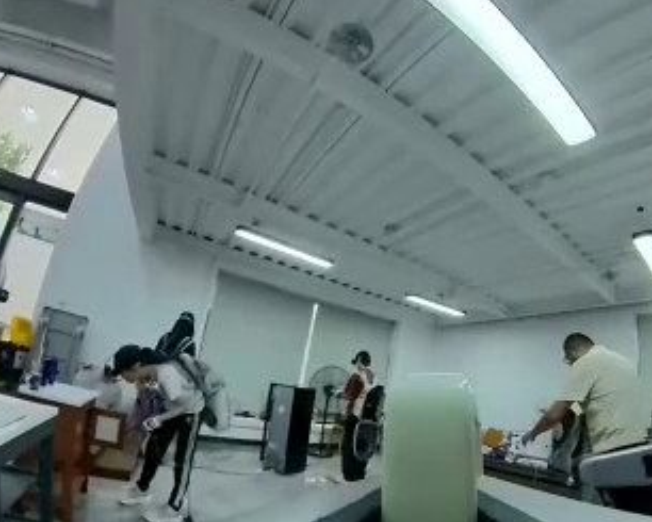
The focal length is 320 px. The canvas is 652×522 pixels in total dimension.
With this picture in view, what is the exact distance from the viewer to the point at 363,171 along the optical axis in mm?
2823

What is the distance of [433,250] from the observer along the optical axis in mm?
3872

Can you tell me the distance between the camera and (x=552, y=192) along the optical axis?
88.94 inches

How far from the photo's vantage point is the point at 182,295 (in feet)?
16.258

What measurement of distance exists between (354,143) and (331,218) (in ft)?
4.271

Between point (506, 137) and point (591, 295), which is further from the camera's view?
point (591, 295)

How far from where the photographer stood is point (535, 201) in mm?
2432

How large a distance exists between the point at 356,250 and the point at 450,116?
228.2cm

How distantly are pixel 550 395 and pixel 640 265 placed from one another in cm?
234.8

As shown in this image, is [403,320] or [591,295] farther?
[403,320]

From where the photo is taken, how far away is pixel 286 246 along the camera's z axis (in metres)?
3.872

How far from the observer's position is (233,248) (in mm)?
5427

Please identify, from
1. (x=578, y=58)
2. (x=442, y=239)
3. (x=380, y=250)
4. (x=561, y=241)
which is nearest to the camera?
(x=578, y=58)

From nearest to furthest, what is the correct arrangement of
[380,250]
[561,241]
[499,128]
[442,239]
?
1. [499,128]
2. [561,241]
3. [442,239]
4. [380,250]

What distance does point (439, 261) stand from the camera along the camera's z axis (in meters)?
4.123

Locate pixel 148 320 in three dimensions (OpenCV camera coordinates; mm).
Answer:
(-2606, 779, 4619)

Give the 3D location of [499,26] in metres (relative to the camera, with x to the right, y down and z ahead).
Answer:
(0.637, -1.010, 1.094)

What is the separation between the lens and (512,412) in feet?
13.347

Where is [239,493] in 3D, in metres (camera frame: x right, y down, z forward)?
(-0.933, 2.115, 2.639)

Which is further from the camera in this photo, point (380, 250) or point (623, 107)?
point (380, 250)

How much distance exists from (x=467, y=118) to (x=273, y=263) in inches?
165.34

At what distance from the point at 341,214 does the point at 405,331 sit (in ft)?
9.931

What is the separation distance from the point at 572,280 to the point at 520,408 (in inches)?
85.24
